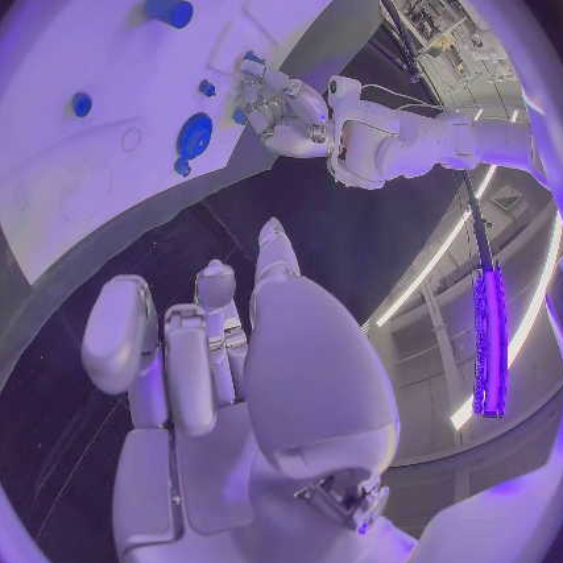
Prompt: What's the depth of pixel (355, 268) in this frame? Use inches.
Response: 44.5

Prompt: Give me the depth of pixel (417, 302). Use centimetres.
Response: 238.2

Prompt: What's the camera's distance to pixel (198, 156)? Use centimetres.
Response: 25.8

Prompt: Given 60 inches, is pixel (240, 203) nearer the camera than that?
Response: Yes

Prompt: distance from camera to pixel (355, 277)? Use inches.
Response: 45.3

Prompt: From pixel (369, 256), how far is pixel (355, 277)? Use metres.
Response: 0.150

